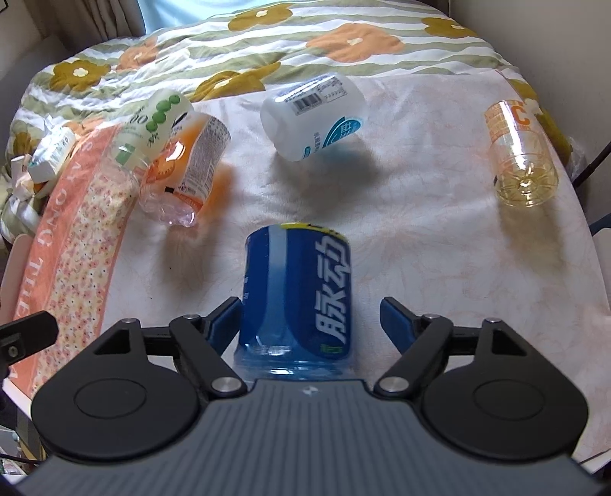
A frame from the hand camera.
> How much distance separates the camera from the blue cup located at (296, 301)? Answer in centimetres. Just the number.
11.4
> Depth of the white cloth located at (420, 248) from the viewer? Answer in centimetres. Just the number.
19.6
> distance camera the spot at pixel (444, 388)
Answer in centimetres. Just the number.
5.2
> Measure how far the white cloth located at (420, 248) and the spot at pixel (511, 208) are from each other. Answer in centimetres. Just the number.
9.8
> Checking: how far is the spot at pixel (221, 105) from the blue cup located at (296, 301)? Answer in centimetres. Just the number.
28.3
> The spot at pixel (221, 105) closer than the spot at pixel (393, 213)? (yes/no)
No.
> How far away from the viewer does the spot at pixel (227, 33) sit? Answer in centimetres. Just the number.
83.5
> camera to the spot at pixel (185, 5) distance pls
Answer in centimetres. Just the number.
107.7
